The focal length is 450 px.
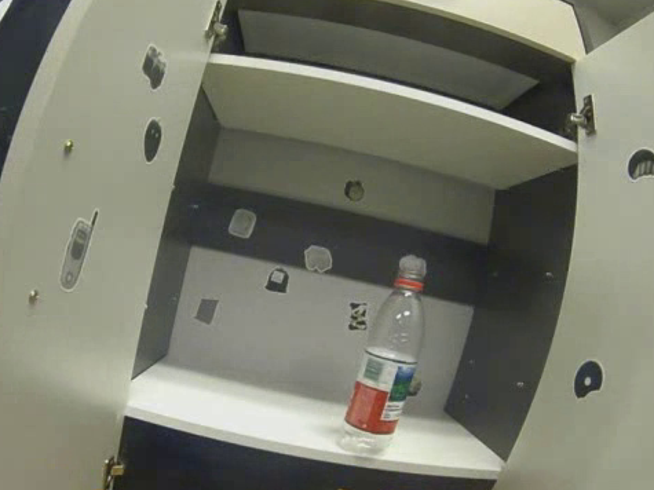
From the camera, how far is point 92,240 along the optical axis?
0.885ft

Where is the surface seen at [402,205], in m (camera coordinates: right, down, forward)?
(0.132, -0.077, 0.748)

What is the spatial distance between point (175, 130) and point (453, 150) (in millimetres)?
409

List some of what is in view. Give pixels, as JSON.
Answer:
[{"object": "clear bottle", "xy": [384, 376]}]

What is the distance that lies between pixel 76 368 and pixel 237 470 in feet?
1.448

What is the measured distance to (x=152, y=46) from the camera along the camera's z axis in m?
0.292

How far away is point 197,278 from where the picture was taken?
700mm

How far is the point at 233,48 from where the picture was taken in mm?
614

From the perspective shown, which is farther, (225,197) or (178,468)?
(225,197)

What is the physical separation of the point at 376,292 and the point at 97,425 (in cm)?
50.3

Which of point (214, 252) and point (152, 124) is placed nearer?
point (152, 124)

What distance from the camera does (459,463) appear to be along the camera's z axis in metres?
0.458

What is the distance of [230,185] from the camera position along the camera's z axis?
72.4cm

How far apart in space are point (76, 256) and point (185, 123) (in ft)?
0.751

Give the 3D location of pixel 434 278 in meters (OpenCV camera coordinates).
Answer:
(0.186, 0.061, 0.739)

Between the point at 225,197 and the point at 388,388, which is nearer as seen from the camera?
the point at 388,388

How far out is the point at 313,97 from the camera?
1.793 feet

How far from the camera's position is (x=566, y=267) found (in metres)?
0.496
